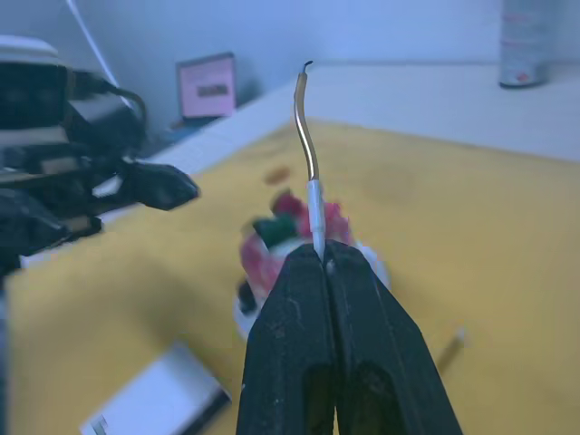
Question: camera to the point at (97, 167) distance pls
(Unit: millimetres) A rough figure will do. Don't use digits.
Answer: two hundred nine millimetres

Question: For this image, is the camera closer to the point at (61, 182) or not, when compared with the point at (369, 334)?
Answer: nope

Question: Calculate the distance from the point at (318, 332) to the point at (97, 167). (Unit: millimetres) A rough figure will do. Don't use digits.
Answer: one hundred ninety-six millimetres

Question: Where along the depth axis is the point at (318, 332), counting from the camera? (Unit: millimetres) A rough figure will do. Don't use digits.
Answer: sixty-two millimetres

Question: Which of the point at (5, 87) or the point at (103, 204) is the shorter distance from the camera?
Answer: the point at (5, 87)

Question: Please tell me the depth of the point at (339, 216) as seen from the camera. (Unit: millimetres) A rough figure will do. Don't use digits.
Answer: two hundred twenty-five millimetres

